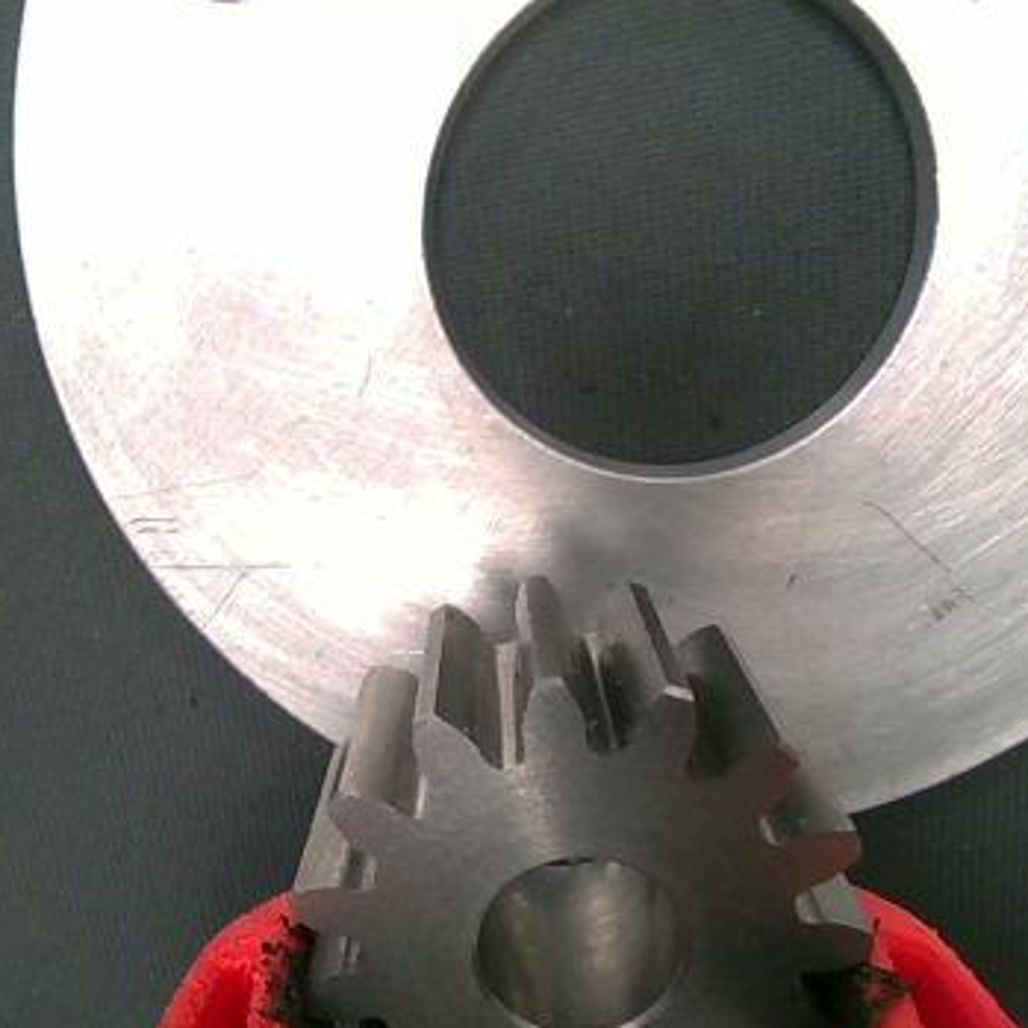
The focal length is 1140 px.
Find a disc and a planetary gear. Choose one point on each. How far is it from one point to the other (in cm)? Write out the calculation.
Disc: pixel (248, 369), depth ≈ 12.3 cm
Planetary gear: pixel (578, 908), depth ≈ 9.1 cm
Difference in the image plane ≈ 6.1 cm
Depth difference = 12.3 − 9.1 = 3.2 cm
Distance = √(difference in the image plane² + depth difference²) = √(6.1² + 3.2²) = 6.9 cm
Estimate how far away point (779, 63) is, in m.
0.114
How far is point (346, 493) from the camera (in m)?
0.127
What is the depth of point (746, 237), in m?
0.119
